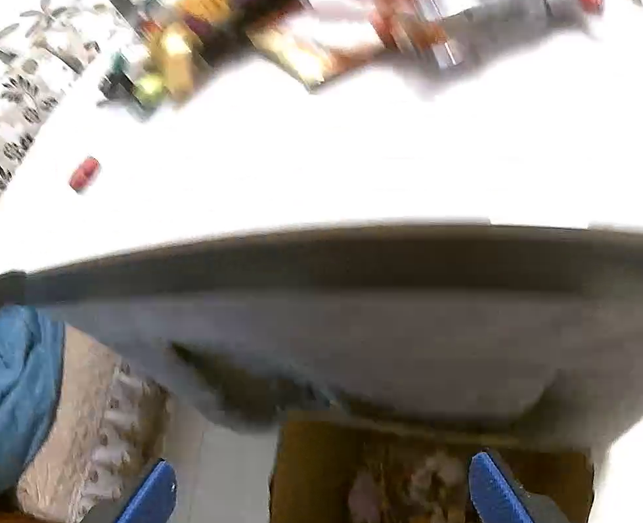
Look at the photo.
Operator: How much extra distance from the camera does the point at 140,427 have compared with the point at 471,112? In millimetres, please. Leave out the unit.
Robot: 711
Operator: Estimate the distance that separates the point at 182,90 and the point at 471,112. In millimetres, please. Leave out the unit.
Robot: 216
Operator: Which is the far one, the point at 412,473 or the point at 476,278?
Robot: point at 412,473
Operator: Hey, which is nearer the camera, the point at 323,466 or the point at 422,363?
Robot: point at 422,363
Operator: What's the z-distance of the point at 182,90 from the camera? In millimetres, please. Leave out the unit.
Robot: 283
